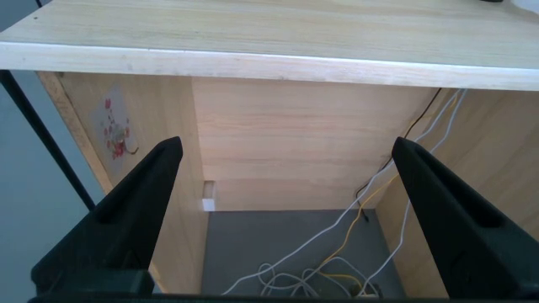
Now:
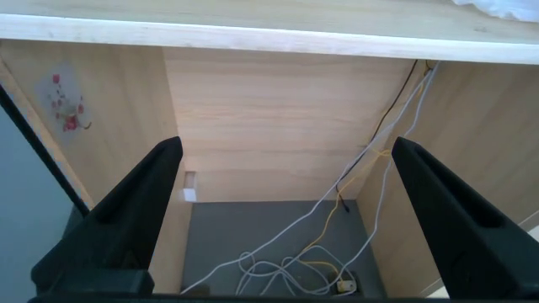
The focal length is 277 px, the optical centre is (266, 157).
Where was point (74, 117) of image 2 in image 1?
[122, 143]
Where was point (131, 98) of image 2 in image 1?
[166, 113]
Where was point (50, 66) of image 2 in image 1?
[103, 90]
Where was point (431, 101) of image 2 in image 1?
[465, 113]
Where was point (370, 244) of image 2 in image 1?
[394, 257]
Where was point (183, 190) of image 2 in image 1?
[201, 200]
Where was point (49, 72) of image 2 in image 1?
[103, 98]
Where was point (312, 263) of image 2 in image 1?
[334, 275]
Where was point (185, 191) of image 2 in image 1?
[204, 201]
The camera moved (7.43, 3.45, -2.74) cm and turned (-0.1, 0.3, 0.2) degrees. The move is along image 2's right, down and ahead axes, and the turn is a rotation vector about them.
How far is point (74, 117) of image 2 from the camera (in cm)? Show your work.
In image 1: (122, 143)
Lens distortion: small
With the camera's turn undone = (122, 143) rotated by (0.1, -0.3, -0.2) degrees = (120, 143)
Disparity in x = 120 - 74 = 46 px
Pixels from centre = 120 - 266 = -146 px
Depth = (focal length · move right - pixels from centre · move ahead) / disparity = (277 · 7.43 - (-146) · (-2.74)) / 46 = (2058.11 - 400.04) / 46 = 1658.07 / 46 = 36.0 cm
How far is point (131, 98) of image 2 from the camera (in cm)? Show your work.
In image 1: (166, 113)
Lens distortion: small
With the camera's turn undone = (166, 113) rotated by (0.1, -0.3, -0.2) degrees = (164, 113)
Disparity in x = 164 - 131 = 33 px
Pixels from centre = 164 - 266 = -102 px
Depth = (focal length · move right - pixels from centre · move ahead) / disparity = (277 · 7.43 - (-102) · (-2.74)) / 33 = (2058.11 - 279.48) / 33 = 1778.63 / 33 = 53.9 cm
